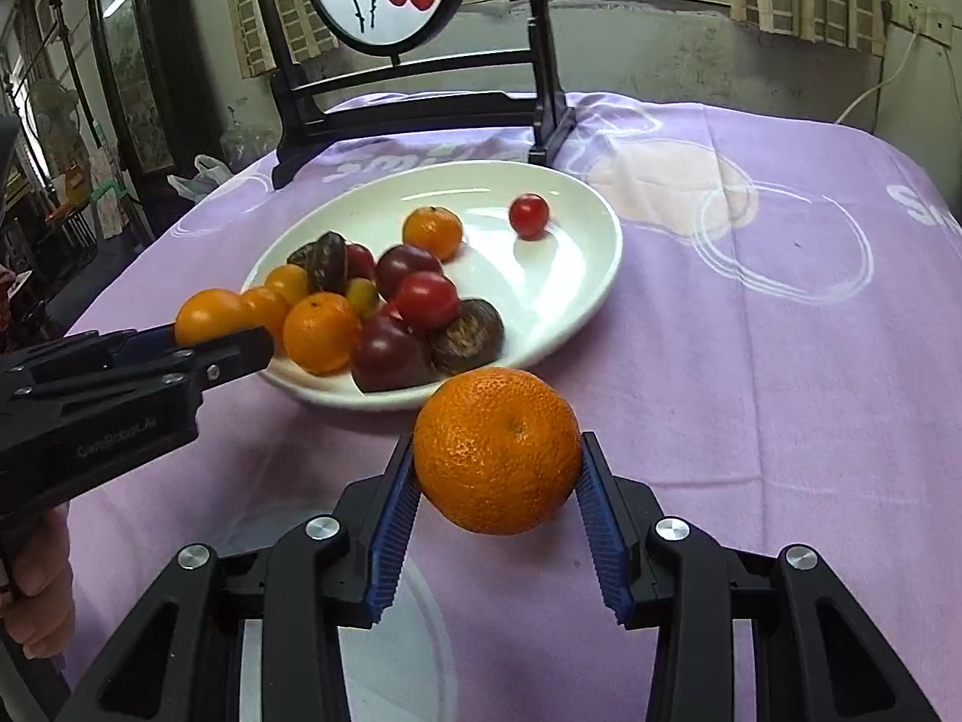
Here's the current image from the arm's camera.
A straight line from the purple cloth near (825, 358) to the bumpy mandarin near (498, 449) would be 8.1 inches long.
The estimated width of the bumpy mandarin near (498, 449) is 1.7 inches.
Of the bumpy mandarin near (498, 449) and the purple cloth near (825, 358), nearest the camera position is the bumpy mandarin.
